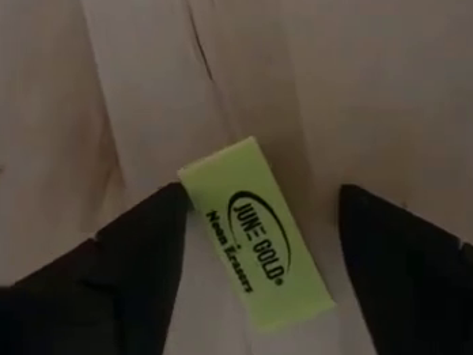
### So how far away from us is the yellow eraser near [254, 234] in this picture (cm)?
Close to 10.6 cm.

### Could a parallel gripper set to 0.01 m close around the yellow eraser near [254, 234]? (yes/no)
no

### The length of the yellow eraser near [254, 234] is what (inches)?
1.9 in.

